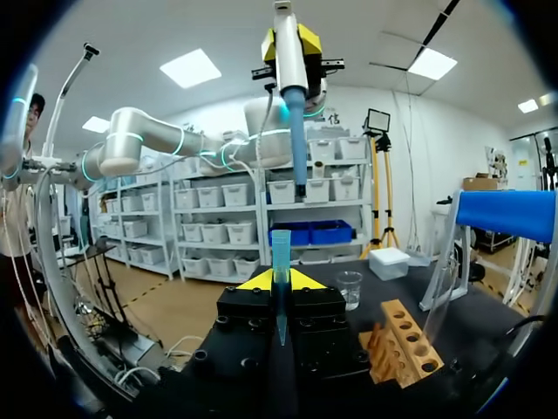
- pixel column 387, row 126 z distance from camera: 1.53 metres
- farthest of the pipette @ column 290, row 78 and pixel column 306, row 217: pixel column 306, row 217
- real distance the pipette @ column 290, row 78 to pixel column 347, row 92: 2.74 metres
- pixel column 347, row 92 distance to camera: 2.21 metres
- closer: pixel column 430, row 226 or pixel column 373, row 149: pixel column 373, row 149
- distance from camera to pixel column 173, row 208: 2.05 metres
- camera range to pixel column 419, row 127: 2.08 metres
